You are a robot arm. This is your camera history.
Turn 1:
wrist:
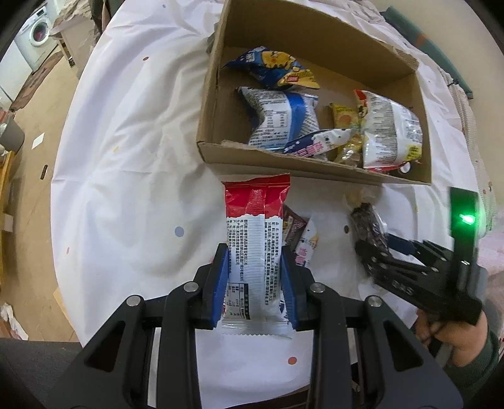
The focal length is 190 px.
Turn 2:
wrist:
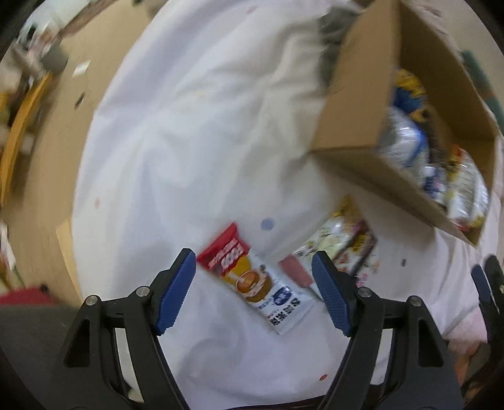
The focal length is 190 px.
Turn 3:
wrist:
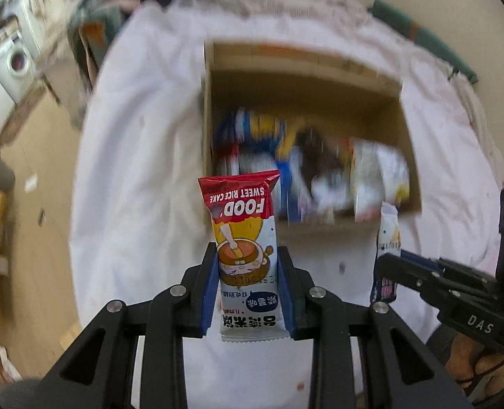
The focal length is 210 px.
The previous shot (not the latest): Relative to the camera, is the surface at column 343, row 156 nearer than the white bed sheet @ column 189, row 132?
Yes

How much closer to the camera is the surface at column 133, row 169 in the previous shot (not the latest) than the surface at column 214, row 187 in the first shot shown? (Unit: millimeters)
56

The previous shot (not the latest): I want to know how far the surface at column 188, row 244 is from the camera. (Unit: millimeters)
148

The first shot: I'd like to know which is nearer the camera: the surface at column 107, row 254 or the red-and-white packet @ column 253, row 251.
red-and-white packet @ column 253, row 251

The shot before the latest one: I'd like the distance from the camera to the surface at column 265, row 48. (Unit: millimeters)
171

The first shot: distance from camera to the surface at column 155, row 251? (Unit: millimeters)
172

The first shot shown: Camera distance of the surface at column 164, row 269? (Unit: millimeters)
170

